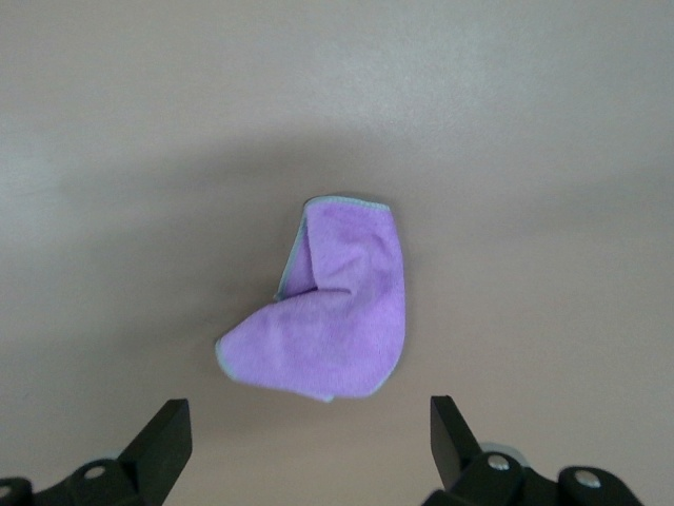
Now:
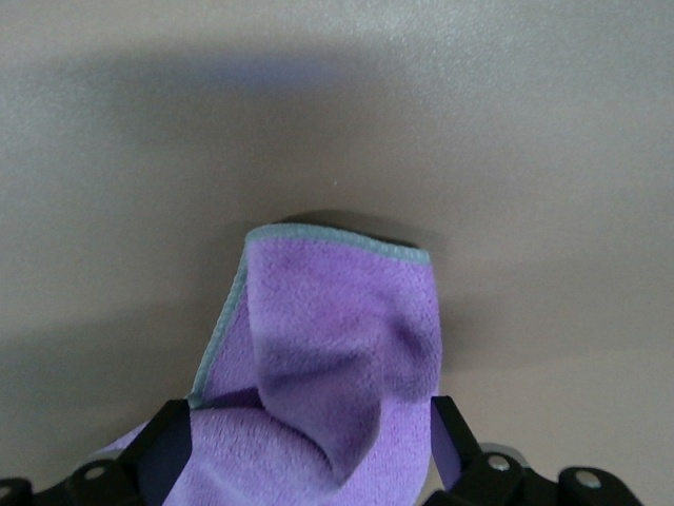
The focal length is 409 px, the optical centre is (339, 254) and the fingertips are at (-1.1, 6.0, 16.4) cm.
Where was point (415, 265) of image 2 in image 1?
[382, 211]
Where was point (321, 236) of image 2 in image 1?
[339, 201]
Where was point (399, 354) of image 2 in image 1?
[379, 254]
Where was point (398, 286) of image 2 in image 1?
[376, 222]
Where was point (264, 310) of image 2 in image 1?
[316, 235]
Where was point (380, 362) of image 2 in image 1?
[371, 258]
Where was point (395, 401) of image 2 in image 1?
[383, 279]
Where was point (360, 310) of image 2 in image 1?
[359, 235]
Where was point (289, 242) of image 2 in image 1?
[325, 204]
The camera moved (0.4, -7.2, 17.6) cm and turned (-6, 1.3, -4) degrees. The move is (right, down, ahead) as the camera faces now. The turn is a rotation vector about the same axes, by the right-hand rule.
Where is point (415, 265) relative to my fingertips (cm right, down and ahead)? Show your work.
Same point in image 1: (382, 211)
Lens distortion: small
Without the rotation = (382, 211) rotated by (6, -1.3, 4) degrees = (378, 170)
Disparity in y = 170 - 265 = -95 px
Pixels from centre = 170 - 254 = -84 px
Depth = (focal length * move down - pixels from centre * move ahead) / disparity = (409 * (-7.2) - (-84) * 17.6) / (-95) = (-2944.8 - (-1478.4)) / (-95) = -1466.4 / (-95) = 15.4 cm
Right of the camera = (x - centre x) * depth / focal length = (415 - 339) * 15.4 / 409 = 2.9 cm
Down from the camera = (y - centre y) * depth / focal length = (265 - 254) * 15.4 / 409 = 0.4 cm
From the fingertips = (right, down, depth) - fingertips = (2.9, 0.4, 15.4) - (-1.1, 6.0, 16.4) = (4.0, -5.6, -1.0) cm
Between the fingers? no
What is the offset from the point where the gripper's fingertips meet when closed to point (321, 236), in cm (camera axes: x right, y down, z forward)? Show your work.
Same point in image 1: (339, 201)
Lens distortion: small
Without the rotation = (339, 201) rotated by (6, -1.3, 4) degrees = (335, 157)
Disparity in y = 157 - 236 = -79 px
Pixels from centre = 157 - 254 = -97 px
Depth = (focal length * move down - pixels from centre * move ahead) / disparity = (409 * (-7.2) - (-97) * 17.6) / (-79) = (-2944.8 - (-1707.2)) / (-79) = -1237.6 / (-79) = 15.7 cm
Right of the camera = (x - centre x) * depth / focal length = (321 - 339) * 15.7 / 409 = -0.7 cm
Down from the camera = (y - centre y) * depth / focal length = (236 - 254) * 15.7 / 409 = -0.7 cm
From the fingertips = (right, down, depth) - fingertips = (-0.7, -0.7, 15.7) - (-1.1, 6.0, 16.4) = (0.4, -6.7, -0.7) cm
Between the fingers? no
